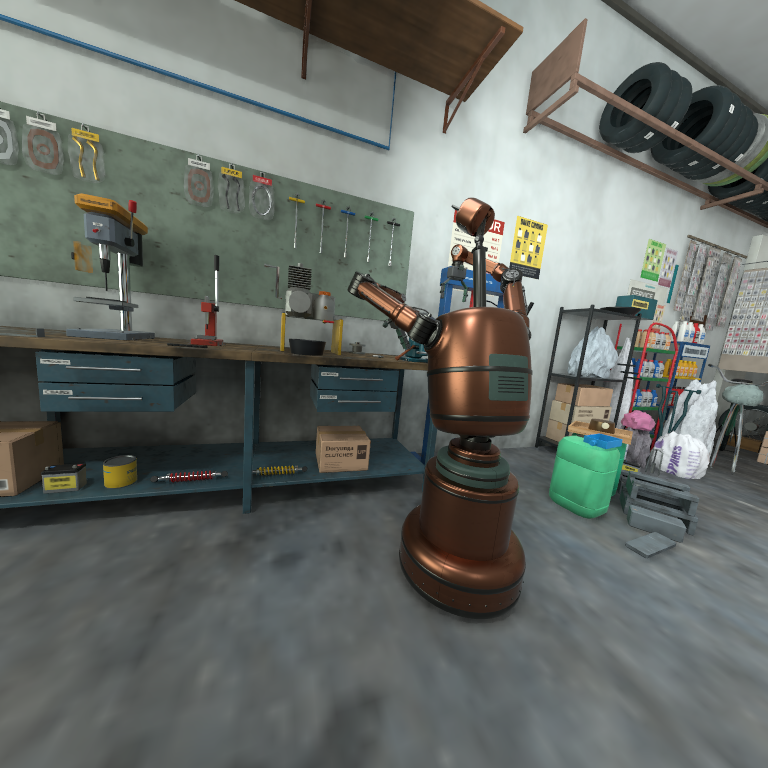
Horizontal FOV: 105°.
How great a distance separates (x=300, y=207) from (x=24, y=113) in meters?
1.342

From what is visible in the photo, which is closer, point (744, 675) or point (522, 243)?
point (744, 675)

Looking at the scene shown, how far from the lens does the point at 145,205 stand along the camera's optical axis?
1668 mm

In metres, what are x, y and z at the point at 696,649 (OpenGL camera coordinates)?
(1.112, -0.945, -1.033)

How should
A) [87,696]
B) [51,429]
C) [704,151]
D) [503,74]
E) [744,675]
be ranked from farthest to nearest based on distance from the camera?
[704,151], [503,74], [51,429], [744,675], [87,696]

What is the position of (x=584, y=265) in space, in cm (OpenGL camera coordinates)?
(198.6, 117.4, -287.5)

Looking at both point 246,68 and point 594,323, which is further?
point 594,323

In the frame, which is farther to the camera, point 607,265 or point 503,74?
point 607,265

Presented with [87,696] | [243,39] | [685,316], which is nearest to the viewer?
[87,696]

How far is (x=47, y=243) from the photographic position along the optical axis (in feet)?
5.118

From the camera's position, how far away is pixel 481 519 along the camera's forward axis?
3.477 ft

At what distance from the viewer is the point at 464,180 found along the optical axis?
230.1cm

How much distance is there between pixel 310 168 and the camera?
1.926 meters

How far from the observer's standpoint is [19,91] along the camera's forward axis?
1.441 m

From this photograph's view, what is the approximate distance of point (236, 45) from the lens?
1.688m

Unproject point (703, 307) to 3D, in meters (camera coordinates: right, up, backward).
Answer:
(3.940, 0.943, -3.579)

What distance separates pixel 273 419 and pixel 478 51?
2.694 metres

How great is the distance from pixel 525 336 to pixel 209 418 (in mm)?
1990

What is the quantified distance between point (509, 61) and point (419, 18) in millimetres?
1110

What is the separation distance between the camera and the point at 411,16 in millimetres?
1607

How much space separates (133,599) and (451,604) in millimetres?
1126

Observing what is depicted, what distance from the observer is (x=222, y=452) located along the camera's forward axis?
1882mm

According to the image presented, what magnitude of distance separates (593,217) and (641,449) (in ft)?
7.441
